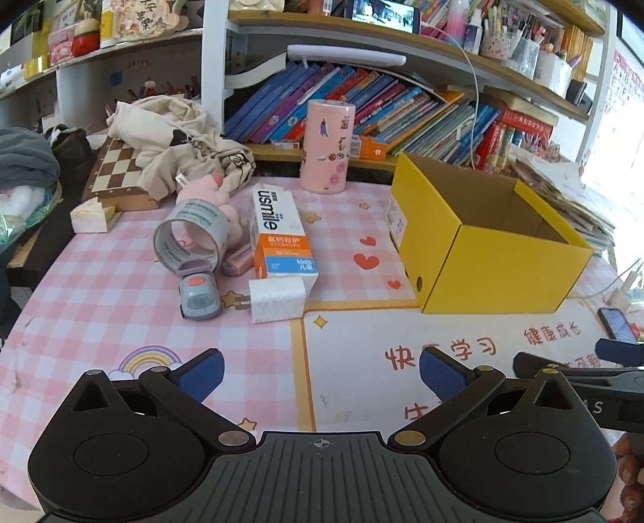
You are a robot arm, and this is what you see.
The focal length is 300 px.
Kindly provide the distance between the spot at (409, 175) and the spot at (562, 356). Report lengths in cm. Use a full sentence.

The vector from the spot at (409, 175) to the spot at (562, 356) has a length of 32.2 cm.

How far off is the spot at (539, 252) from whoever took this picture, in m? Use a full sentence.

The depth of the spot at (539, 252) is 0.279 m.

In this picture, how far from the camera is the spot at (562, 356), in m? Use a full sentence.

The spot at (562, 356) sits 0.293 m from the camera.

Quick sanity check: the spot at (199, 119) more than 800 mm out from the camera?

No.

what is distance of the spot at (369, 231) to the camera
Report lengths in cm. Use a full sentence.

Looking through the camera, the spot at (369, 231) is about 44.9 cm away.

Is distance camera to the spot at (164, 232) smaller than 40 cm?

Yes.

